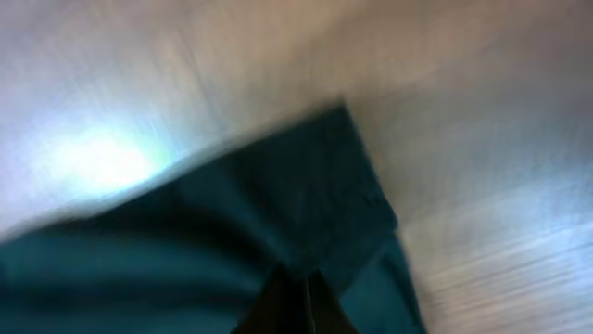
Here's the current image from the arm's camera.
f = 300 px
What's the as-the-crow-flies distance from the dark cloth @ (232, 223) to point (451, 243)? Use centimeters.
I get 14.1 centimeters.

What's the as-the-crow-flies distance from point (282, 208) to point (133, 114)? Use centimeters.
I get 12.2 centimeters.

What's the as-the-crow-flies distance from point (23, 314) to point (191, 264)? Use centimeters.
I get 18.3 centimeters.

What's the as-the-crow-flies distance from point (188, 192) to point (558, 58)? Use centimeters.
I get 22.9 centimeters.

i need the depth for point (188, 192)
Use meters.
The depth is 0.205 meters.

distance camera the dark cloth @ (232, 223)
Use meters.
Close to 0.200 meters.

